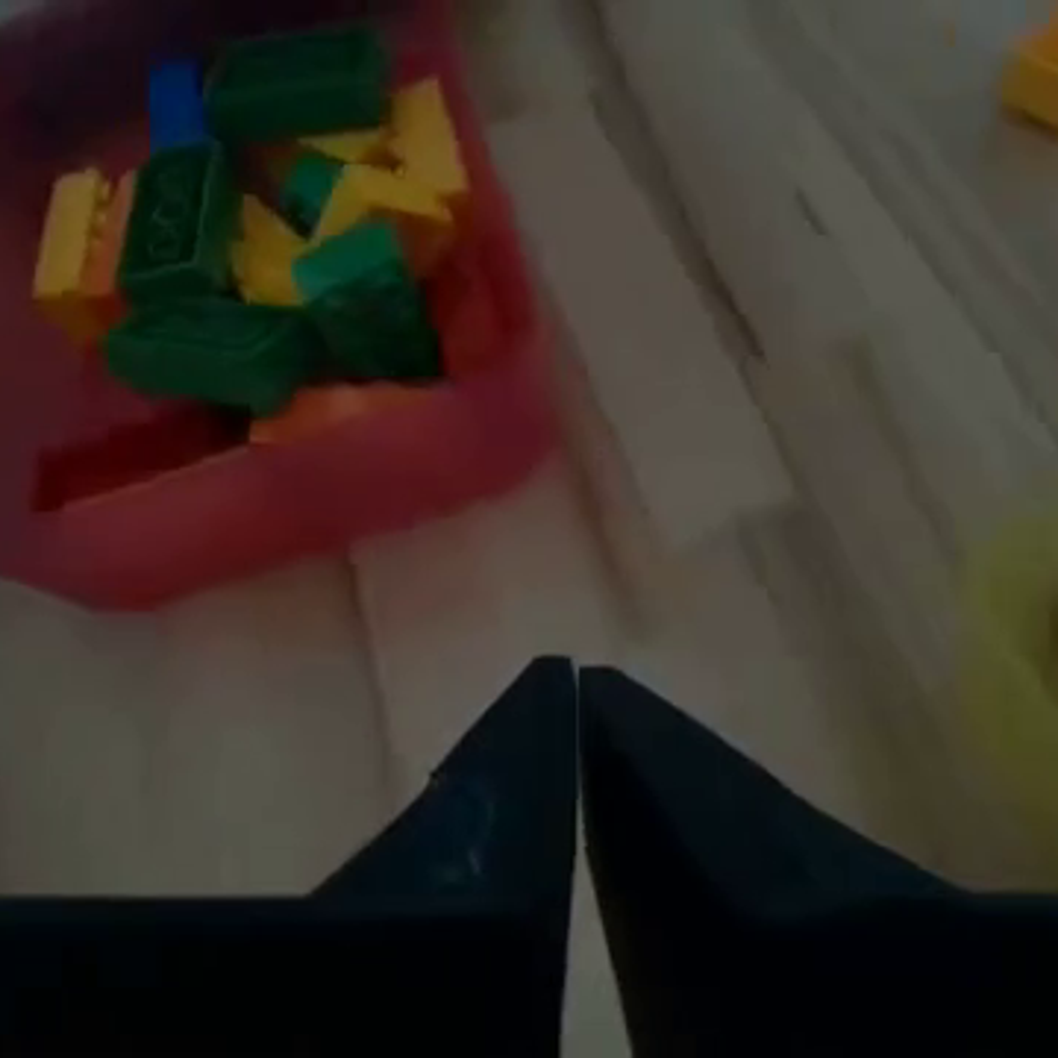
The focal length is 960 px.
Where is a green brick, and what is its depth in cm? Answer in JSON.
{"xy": [298, 83], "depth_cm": 33.9}
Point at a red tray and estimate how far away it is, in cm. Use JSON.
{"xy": [142, 501], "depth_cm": 26.4}
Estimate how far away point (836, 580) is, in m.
0.26
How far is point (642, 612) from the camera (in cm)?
27.2
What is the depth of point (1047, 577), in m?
0.24
